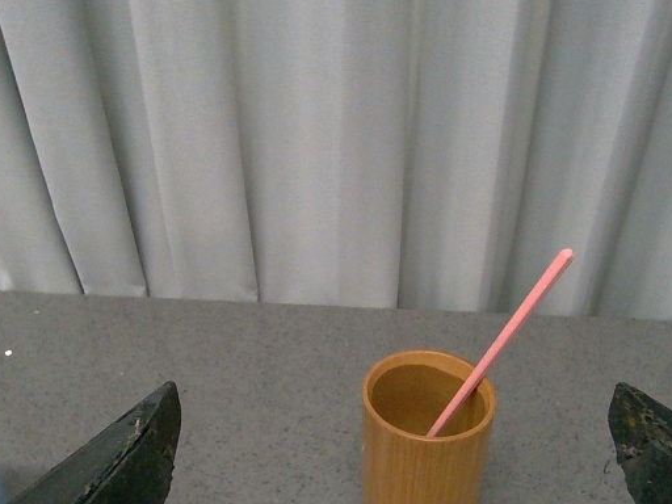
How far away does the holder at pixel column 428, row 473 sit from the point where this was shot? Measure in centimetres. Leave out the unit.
29.9
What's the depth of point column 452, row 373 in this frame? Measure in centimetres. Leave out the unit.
34.9
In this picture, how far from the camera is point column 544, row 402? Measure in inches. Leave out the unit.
19.2
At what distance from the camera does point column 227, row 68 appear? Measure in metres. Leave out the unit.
0.529
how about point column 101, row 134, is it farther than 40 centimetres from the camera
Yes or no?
Yes.
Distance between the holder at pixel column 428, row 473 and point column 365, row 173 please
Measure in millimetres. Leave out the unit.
335
